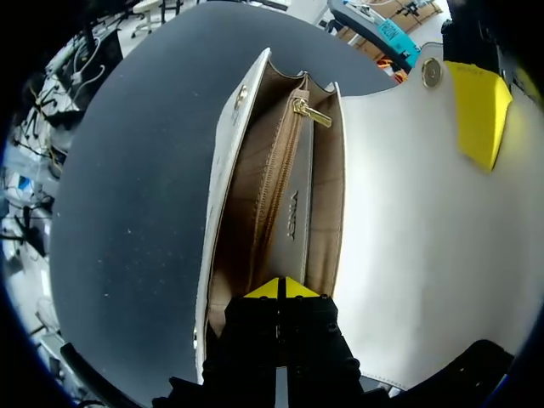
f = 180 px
Question: How far away does the spot at (191, 140) sit from the point where this was shot?
a. 0.79 metres b. 0.17 metres c. 0.08 metres d. 0.37 metres
Answer: b

Question: how far apart the spot at (169, 250) and the spot at (200, 133)
a. 0.06 metres b. 0.13 metres c. 0.09 metres
Answer: b

Question: Measure the straight-line distance from the spot at (192, 189) to the spot at (191, 140).
a. 0.03 metres b. 0.06 metres
Answer: b

Question: Camera-to-spot at (185, 245) range?
a. 0.10 metres b. 0.47 metres c. 0.16 metres d. 0.28 metres
Answer: c

